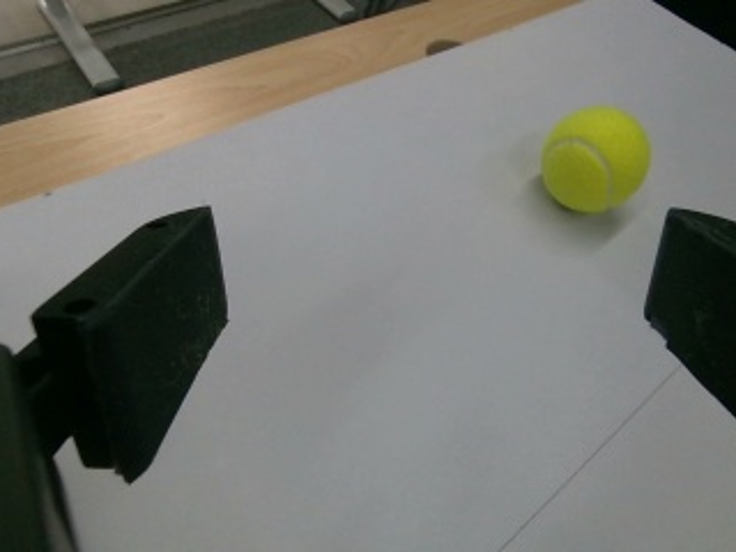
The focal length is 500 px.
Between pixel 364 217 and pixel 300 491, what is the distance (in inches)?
6.45

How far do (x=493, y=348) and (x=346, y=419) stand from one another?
8.8cm

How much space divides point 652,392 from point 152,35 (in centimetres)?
175.0

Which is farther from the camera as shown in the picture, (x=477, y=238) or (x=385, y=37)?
(x=385, y=37)

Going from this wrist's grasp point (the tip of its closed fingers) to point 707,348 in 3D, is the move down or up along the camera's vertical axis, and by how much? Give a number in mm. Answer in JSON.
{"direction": "down", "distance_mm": 17}

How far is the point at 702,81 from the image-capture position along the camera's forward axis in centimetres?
44.2

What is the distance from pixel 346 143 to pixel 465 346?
0.170 metres

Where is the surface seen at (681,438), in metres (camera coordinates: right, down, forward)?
(0.163, 0.084, 0.245)

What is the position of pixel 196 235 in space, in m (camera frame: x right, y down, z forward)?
(-0.030, -0.007, 0.089)

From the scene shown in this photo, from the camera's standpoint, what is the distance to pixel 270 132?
353mm

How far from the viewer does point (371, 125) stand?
367mm

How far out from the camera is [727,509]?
0.744 ft

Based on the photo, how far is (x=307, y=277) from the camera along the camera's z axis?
0.287 metres

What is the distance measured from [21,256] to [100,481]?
0.446 ft

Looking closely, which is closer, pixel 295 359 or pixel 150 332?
pixel 150 332

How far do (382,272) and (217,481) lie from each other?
138 millimetres

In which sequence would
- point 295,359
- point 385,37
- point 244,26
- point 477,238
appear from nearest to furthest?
point 295,359, point 477,238, point 385,37, point 244,26

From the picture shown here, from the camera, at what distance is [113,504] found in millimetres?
215

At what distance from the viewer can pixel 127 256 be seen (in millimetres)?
80

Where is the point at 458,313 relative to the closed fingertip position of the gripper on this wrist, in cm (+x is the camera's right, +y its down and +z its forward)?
(3.9, 2.6, 17.2)

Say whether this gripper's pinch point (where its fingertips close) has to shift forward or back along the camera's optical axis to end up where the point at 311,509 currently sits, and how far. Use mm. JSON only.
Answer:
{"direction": "forward", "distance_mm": 111}

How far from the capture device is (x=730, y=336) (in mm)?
74

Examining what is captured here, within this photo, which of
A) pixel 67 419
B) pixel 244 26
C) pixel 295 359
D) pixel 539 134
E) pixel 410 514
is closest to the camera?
pixel 67 419

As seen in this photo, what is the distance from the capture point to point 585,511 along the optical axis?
222mm

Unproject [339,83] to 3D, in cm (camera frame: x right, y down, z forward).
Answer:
(-2.4, -16.4, 42.8)

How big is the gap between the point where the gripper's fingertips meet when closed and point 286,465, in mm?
158

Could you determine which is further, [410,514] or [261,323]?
[261,323]
